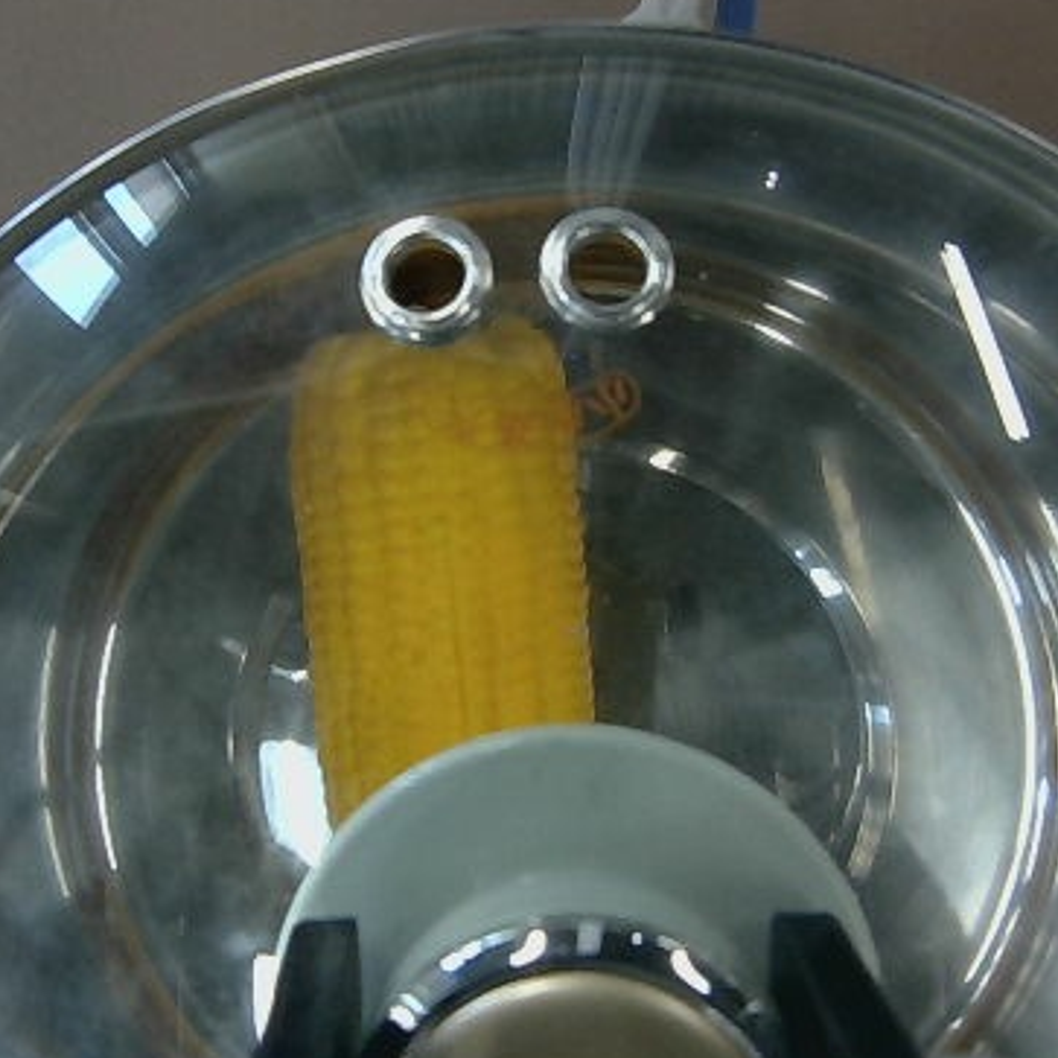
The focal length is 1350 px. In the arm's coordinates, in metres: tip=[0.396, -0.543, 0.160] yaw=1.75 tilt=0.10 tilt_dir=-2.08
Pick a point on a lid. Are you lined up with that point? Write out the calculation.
Lid: pixel (983, 537)
Going straight down, the gripper lands at: (563, 990)
Error right in the picture: about 0.076 m
Error up in the picture: about 0.047 m
Picture right, in the arm's axes = (cos(yaw), sin(yaw)) = (cos(1.75), sin(1.75)) = (-0.178, 0.984)
Picture up, in the arm's axes = (-sin(yaw), cos(yaw)) = (-0.984, -0.178)
Move = error right * picture right + error up * picture up = 0.076 * (-0.178, 0.984) + 0.047 * (-0.984, -0.178) = (-0.060, 0.066) m
Target = tip + move = (0.396, -0.543) + (-0.060, 0.066) = (0.336, -0.477) m
Length of the move = sqrt((-0.060)^2 + 0.066^2) = 0.089 m
Lined up (within 0.02 m)? 0.089 >= 0.02, so no
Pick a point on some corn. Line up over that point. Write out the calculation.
Corn: pixel (432, 450)
Going straight down, the gripper lands at: (563, 990)
Error right in the picture: about -0.021 m
Error up in the picture: about 0.065 m
Picture right, in the arm's axes = (cos(yaw), sin(yaw)) = (cos(1.75), sin(1.75)) = (-0.178, 0.984)
Picture up, in the arm's axes = (-sin(yaw), cos(yaw)) = (-0.984, -0.178)
Move = error right * picture right + error up * picture up = -0.021 * (-0.178, 0.984) + 0.065 * (-0.984, -0.178) = (-0.060, -0.032) m
Target = tip + move = (0.396, -0.543) + (-0.060, -0.032) = (0.336, -0.575) m
Length of the move = sqrt((-0.060)^2 + (-0.032)^2) = 0.068 m
Lined up already (within 0.02 m)? 0.068 >= 0.02, so no
